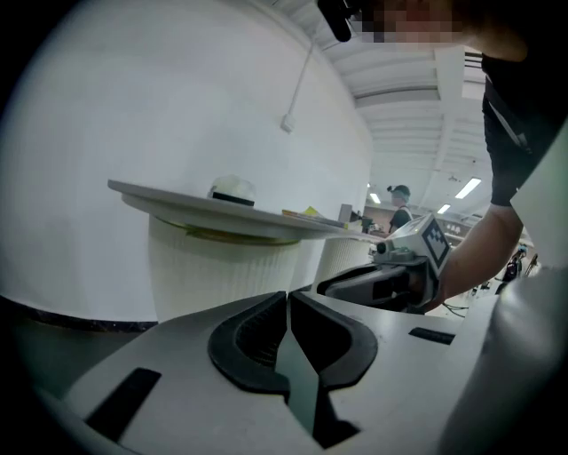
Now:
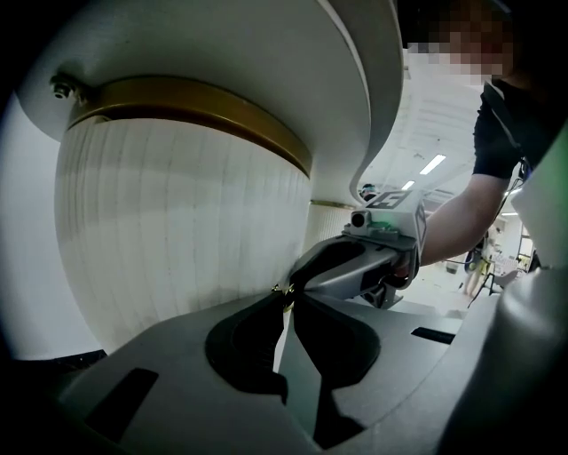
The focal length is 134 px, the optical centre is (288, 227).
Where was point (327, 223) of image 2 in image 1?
[341, 253]
